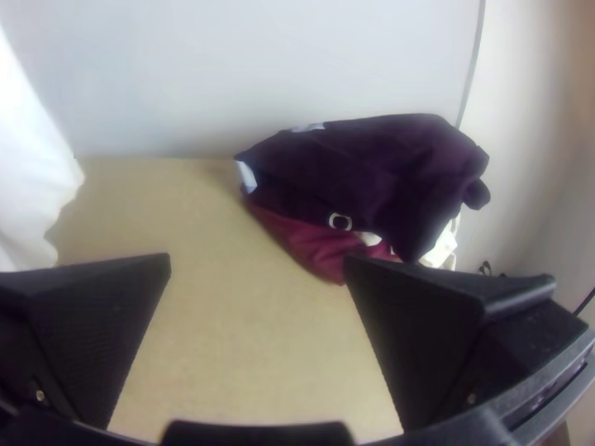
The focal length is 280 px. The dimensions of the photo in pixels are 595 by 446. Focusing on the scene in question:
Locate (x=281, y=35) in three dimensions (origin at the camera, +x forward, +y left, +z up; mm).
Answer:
(469, 22, 366)

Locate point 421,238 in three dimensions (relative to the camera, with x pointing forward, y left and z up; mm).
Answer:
(254, -119, -17)

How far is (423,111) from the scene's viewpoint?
0.63m

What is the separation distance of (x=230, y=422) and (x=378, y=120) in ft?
1.28

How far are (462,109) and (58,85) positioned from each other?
3.350 ft

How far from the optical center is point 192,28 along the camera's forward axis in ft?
1.39

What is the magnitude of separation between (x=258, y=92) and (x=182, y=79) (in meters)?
0.16

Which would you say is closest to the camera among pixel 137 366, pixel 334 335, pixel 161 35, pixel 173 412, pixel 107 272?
pixel 107 272

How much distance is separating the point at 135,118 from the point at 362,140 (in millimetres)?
491

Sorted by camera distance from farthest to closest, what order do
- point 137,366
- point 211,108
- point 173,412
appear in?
point 211,108 → point 137,366 → point 173,412

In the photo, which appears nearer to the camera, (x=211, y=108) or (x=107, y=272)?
(x=107, y=272)

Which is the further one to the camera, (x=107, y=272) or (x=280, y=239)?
(x=280, y=239)

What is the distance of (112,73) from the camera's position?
43.7cm

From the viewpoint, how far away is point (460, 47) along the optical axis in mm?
527

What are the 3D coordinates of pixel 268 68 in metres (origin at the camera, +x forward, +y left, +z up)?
(0.511, 0.051, 0.309)

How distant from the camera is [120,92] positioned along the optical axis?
47.0cm

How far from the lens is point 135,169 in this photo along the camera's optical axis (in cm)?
43.2

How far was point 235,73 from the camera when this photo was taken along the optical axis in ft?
1.66

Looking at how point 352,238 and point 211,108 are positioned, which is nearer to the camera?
point 352,238

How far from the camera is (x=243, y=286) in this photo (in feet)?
0.96

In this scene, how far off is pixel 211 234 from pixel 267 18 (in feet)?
1.39

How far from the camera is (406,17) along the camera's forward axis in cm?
47.2

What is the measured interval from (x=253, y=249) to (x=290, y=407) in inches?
7.55
